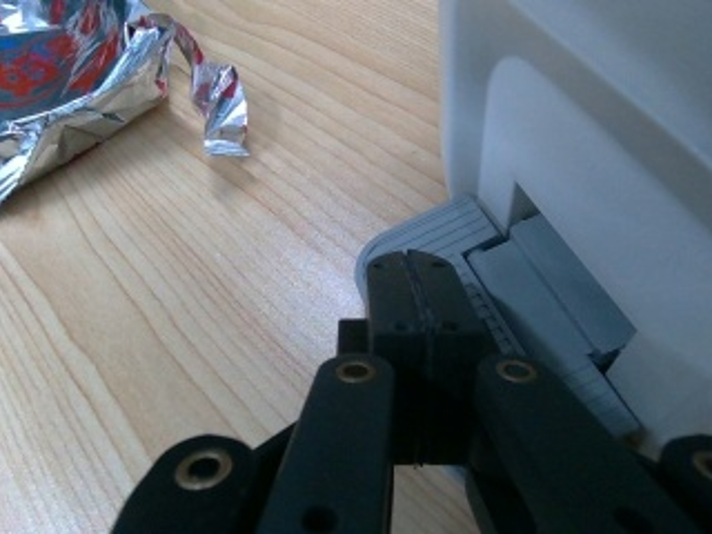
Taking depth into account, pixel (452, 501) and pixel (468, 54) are 9.1 cm apart.
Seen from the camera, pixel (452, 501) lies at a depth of 10.2 cm.
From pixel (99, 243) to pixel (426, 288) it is 12.1 cm.
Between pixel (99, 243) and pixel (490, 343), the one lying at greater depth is pixel (99, 243).
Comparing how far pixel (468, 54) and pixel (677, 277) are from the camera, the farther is pixel (468, 54).
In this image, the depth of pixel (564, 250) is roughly 9.2 cm.
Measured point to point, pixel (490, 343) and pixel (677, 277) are 2.9 cm apart.
